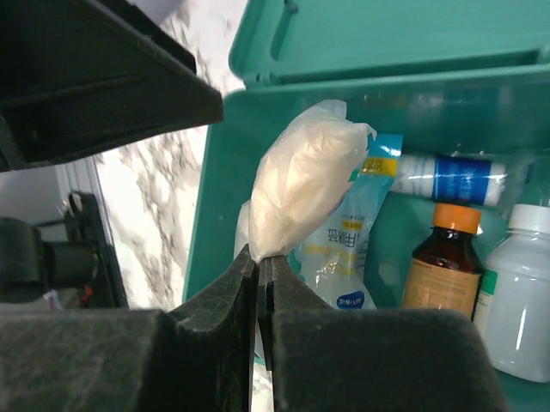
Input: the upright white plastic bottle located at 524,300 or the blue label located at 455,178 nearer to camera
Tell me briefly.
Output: The upright white plastic bottle.
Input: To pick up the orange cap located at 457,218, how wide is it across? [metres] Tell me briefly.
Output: My estimate is 0.016 meters.
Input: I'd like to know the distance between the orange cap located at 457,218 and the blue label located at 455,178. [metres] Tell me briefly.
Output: Estimated: 0.027 meters.
